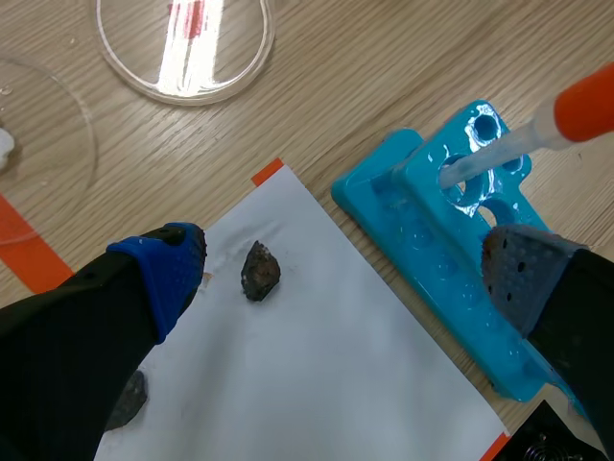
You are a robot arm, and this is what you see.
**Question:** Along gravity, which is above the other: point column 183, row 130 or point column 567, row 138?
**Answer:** point column 567, row 138

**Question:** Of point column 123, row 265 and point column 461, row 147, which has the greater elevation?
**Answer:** point column 123, row 265

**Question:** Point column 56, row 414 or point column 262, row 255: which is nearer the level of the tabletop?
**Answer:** point column 262, row 255

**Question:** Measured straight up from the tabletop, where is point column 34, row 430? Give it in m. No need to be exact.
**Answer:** 0.13 metres

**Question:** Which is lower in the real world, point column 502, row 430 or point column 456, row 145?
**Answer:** point column 502, row 430

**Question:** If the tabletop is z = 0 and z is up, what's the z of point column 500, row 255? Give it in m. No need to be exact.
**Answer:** 0.11 metres

